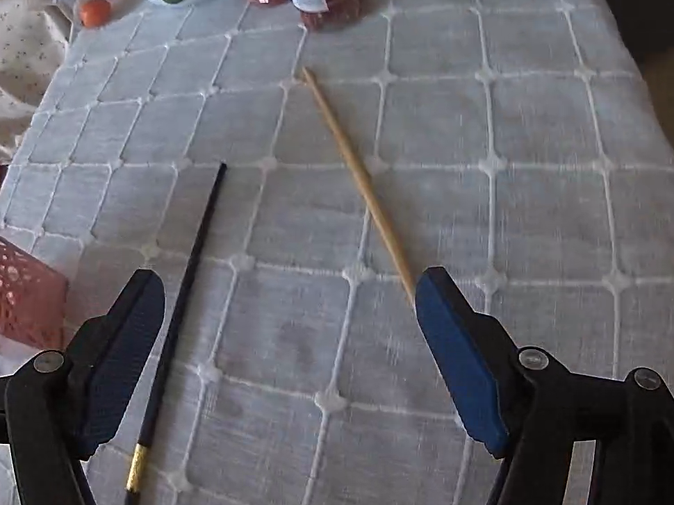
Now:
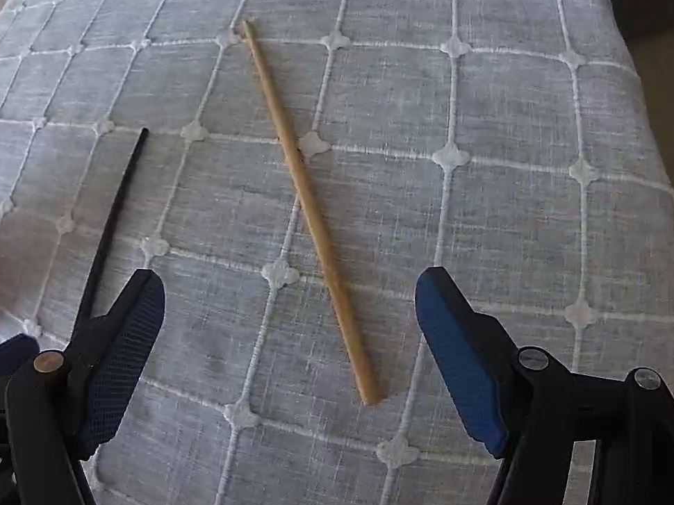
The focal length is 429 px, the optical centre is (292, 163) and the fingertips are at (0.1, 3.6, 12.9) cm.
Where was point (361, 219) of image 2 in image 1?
[424, 222]
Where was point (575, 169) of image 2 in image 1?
[597, 164]
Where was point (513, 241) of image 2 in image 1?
[552, 227]
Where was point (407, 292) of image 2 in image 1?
[469, 277]
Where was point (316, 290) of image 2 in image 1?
[391, 284]
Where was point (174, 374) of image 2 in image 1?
[265, 371]
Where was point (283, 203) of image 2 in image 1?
[355, 215]
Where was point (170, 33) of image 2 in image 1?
[235, 81]
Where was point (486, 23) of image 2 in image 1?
[511, 51]
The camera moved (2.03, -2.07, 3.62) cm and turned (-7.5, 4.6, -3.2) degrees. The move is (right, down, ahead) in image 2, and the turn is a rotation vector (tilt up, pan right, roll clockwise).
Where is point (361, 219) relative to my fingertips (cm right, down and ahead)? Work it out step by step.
In image 1: (424, 222)
Lens distortion: small
With the camera's turn undone = (424, 222) rotated by (7.5, -4.6, 3.2) degrees = (384, 171)
Shift in y = 171 - 219 = -48 px
Pixels from centre = 171 - 163 = 8 px
Depth = (focal length * move down - pixels from centre * move ahead) / shift = (429 * (-2.07) - 8 * 3.62) / (-48) = (-888.03 - 28.96) / (-48) = -916.99 / (-48) = 19.1 cm
Right of the camera = (x - centre x) * depth / focal length = (361 - 292) * 19.1 / 429 = 3.1 cm
Down from the camera = (y - centre y) * depth / focal length = (219 - 163) * 19.1 / 429 = 2.5 cm
From the fingertips = (right, down, depth) - fingertips = (3.1, 2.5, 19.1) - (0.1, 3.6, 12.9) = (3.0, -1.1, 6.2) cm
Between the fingers? no
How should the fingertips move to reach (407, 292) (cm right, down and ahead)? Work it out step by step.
In image 1: (469, 277)
Lens distortion: too large to triangulate
Depth by eye ~ 17.8 cm
Right of the camera ~ 5.1 cm
Down from the camera ~ 5.6 cm
From the fingertips = (right, down, depth) - fingertips = (5.1, 5.6, 17.8) - (0.1, 3.6, 12.9) = (5.0, 2.0, 4.9) cm
Between the fingers? no
